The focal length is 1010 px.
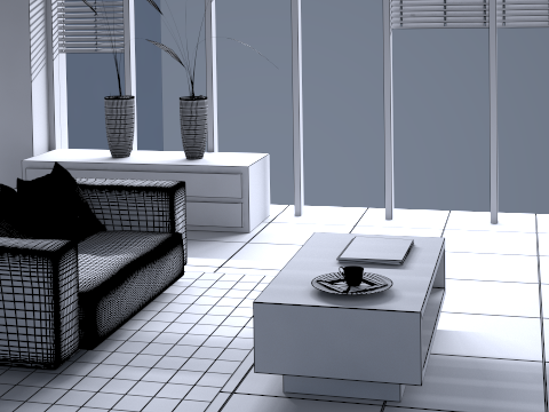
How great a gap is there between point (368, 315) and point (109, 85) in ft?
50.2

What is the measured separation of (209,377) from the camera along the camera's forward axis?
4346 mm

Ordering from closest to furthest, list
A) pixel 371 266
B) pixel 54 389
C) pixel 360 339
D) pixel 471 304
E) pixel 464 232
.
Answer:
pixel 360 339 < pixel 54 389 < pixel 371 266 < pixel 471 304 < pixel 464 232

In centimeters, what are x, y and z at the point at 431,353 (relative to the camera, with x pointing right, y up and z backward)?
(69, -63, -460)

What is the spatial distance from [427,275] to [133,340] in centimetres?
141

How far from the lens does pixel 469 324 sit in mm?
4970

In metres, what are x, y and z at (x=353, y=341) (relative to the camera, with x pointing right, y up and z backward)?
(0.30, -0.50, -3.96)

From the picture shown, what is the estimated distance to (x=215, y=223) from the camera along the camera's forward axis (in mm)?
6906

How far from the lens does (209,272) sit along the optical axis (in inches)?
233

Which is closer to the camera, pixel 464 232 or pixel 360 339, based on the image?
pixel 360 339

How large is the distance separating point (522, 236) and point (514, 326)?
72.9 inches

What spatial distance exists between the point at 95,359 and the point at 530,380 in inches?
72.6

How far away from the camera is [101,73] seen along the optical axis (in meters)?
18.3

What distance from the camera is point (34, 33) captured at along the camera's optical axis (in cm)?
739

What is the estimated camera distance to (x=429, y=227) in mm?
6975

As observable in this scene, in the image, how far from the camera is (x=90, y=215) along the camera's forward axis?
5.52 metres

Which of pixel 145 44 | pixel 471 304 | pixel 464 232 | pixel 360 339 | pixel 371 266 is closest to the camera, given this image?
pixel 360 339

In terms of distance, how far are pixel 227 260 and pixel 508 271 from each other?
5.40ft

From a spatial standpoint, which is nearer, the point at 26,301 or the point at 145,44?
the point at 26,301

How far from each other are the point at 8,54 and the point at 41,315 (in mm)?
3640

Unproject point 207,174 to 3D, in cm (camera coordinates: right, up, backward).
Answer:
(-45, 22, -685)

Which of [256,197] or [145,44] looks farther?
[145,44]

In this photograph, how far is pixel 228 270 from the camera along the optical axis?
19.6ft
